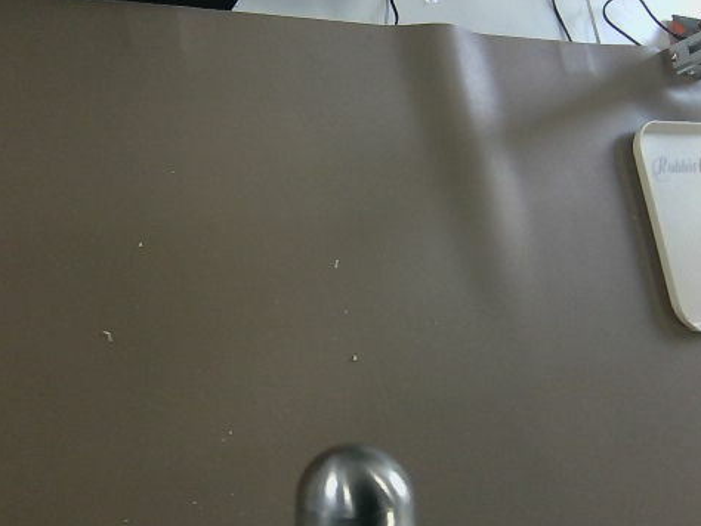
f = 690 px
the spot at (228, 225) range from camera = 43.9 cm
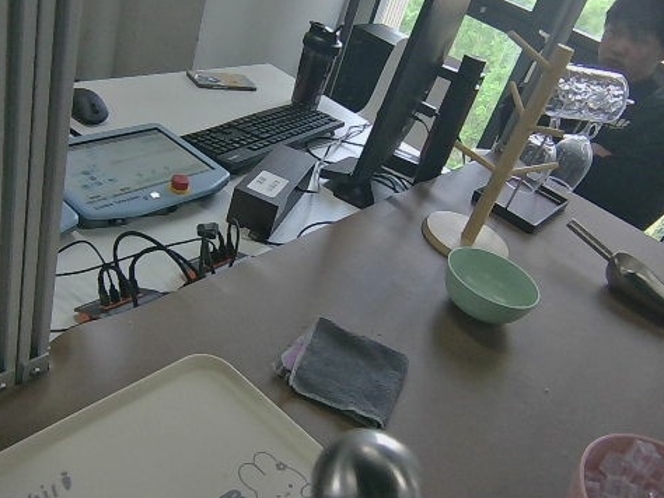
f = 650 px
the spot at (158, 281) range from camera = 88.7 cm
